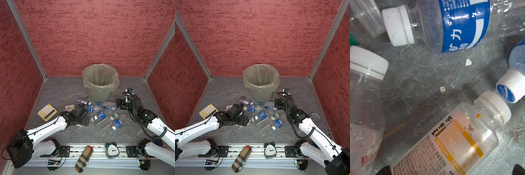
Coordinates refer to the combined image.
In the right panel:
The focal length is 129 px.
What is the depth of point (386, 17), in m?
0.11
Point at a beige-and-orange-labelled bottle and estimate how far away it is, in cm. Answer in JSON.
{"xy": [448, 144], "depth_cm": 11.4}
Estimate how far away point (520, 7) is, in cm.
12.5
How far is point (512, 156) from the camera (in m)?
0.19
